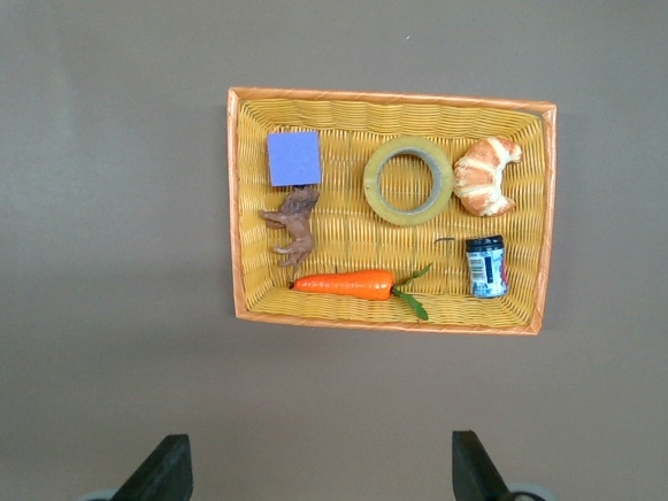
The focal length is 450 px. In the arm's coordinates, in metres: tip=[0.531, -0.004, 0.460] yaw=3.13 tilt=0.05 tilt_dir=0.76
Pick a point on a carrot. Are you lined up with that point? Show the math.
Carrot: pixel (370, 284)
Where the gripper would land: (353, 272)
Offset right in the picture ≈ 0.023 m
Offset up in the picture ≈ -0.014 m
Picture right, in the arm's axes = (cos(yaw), sin(yaw)) = (cos(3.13), sin(3.13)) = (-1.000, 0.012)
Picture up, in the arm's axes = (-sin(yaw), cos(yaw)) = (-0.012, -1.000)
Move = offset right * picture right + offset up * picture up = 0.023 * (-1.000, 0.012) + (-0.014) * (-0.012, -1.000) = (-0.023, 0.014) m
New position = tip + move = (0.531, -0.004) + (-0.023, 0.014) = (0.508, 0.010) m
Length of the move = sqrt((-0.023)^2 + 0.014^2) = 0.027 m
Lined up (within 0.02 m)? 0.027 >= 0.02, so no
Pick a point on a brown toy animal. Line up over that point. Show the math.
Brown toy animal: pixel (294, 213)
Where the gripper would land: (353, 272)
Offset right in the picture ≈ -0.074 m
Offset up in the picture ≈ 0.080 m
Picture right, in the arm's axes = (cos(yaw), sin(yaw)) = (cos(3.13), sin(3.13)) = (-1.000, 0.012)
Picture up, in the arm's axes = (-sin(yaw), cos(yaw)) = (-0.012, -1.000)
Move = offset right * picture right + offset up * picture up = -0.074 * (-1.000, 0.012) + 0.080 * (-0.012, -1.000) = (0.073, -0.081) m
New position = tip + move = (0.531, -0.004) + (0.073, -0.081) = (0.604, -0.085) m
Length of the move = sqrt(0.073^2 + (-0.081)^2) = 0.109 m
Lined up before the move (within 0.02 m)? 0.109 >= 0.02, so no
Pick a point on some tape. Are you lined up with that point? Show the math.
Tape: pixel (416, 146)
Where the gripper would land: (353, 272)
Offset right in the picture ≈ 0.080 m
Offset up in the picture ≈ 0.159 m
Picture right, in the arm's axes = (cos(yaw), sin(yaw)) = (cos(3.13), sin(3.13)) = (-1.000, 0.012)
Picture up, in the arm's axes = (-sin(yaw), cos(yaw)) = (-0.012, -1.000)
Move = offset right * picture right + offset up * picture up = 0.080 * (-1.000, 0.012) + 0.159 * (-0.012, -1.000) = (-0.082, -0.158) m
New position = tip + move = (0.531, -0.004) + (-0.082, -0.158) = (0.449, -0.162) m
Length of the move = sqrt((-0.082)^2 + (-0.158)^2) = 0.178 m
Lined up (within 0.02 m)? 0.178 >= 0.02, so no
